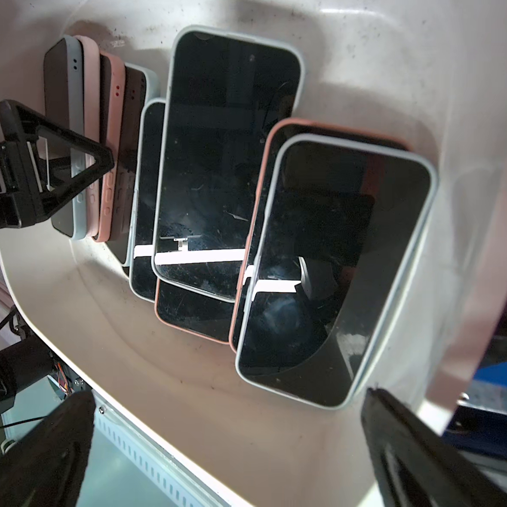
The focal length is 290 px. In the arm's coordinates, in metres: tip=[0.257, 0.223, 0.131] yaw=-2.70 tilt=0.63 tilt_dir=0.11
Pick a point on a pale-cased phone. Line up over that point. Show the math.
Pale-cased phone: at (334, 268)
Going straight down, the gripper lands at: (316, 301)
Gap right in the image ≈ 0.007 m
Gap up in the image ≈ 0.020 m
Image right, in the arm's axes = (cos(yaw), sin(yaw)) = (cos(-2.70), sin(-2.70)) = (-0.904, -0.427)
Image up, in the arm's axes = (-sin(yaw), cos(yaw)) = (0.427, -0.904)
Move = gap right × image right + gap up × image up = 0.007 × (-0.904, -0.427) + 0.020 × (0.427, -0.904) = (0.002, -0.021) m
Target = tip + move = (0.257, 0.223) + (0.002, -0.021) = (0.259, 0.202) m
Distance to move = √(0.002² + (-0.021)²) = 0.021 m
Lined up before the move (within 0.02 m)? 0.021 ≥ 0.02, so no
